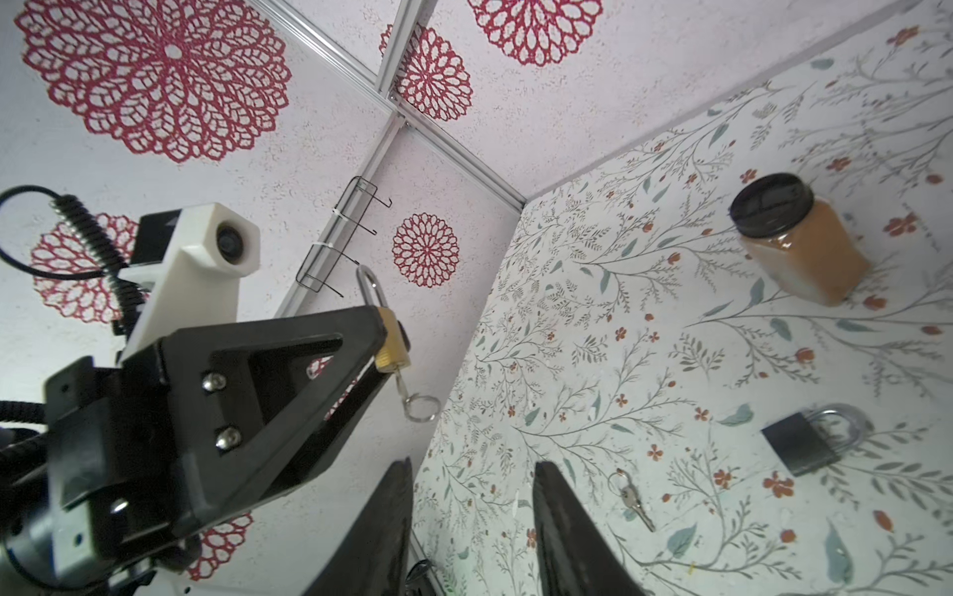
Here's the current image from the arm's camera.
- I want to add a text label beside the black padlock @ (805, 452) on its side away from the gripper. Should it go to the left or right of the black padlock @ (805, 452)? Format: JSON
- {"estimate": "right"}
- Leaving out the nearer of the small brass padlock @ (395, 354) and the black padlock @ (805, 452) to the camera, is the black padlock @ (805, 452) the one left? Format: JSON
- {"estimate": "yes"}
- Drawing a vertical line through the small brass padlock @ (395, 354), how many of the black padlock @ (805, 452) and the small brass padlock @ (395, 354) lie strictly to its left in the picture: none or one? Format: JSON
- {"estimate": "none"}
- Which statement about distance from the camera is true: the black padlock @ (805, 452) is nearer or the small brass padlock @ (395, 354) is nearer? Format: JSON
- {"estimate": "the small brass padlock is nearer"}
